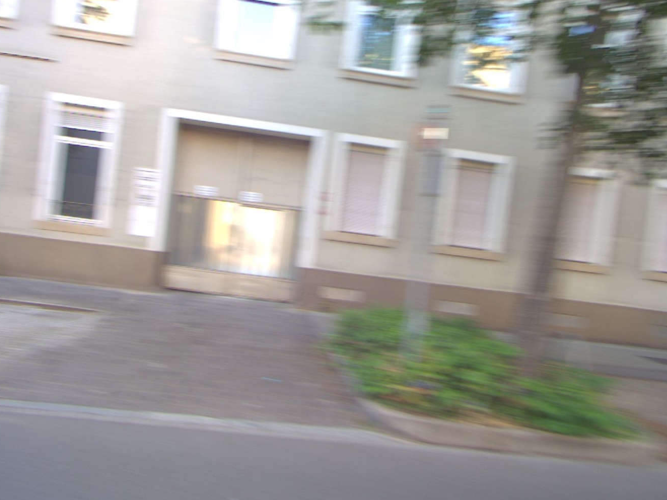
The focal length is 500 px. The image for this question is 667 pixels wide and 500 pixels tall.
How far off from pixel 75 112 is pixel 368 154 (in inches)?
253

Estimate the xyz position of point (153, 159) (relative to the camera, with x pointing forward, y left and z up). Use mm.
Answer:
(10548, 3857, 1859)

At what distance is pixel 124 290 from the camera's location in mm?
10359

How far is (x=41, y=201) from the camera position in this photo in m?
10.3

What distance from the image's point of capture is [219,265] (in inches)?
448

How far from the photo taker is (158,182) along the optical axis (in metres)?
10.6

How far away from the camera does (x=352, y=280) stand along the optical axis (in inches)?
436

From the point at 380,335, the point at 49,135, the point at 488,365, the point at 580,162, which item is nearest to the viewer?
the point at 488,365

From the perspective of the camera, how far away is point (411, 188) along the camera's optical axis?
11283 mm

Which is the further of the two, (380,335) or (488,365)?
(380,335)

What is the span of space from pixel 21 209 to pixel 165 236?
300 cm

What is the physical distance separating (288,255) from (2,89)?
273 inches

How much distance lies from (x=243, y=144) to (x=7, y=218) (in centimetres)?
524

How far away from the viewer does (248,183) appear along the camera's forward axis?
11448mm

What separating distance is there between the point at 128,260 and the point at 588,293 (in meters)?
10.3

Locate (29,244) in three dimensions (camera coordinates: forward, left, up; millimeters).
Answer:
(10174, 6419, 108)

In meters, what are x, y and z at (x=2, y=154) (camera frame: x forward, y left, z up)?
(10.15, 6.95, 1.94)

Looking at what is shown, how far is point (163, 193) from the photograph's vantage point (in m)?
10.6

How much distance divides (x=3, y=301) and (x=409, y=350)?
669cm

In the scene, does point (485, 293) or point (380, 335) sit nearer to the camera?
point (380, 335)

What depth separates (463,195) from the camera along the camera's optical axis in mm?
11615

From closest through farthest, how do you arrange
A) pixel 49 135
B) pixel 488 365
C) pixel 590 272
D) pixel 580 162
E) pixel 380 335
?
pixel 488 365, pixel 580 162, pixel 380 335, pixel 49 135, pixel 590 272
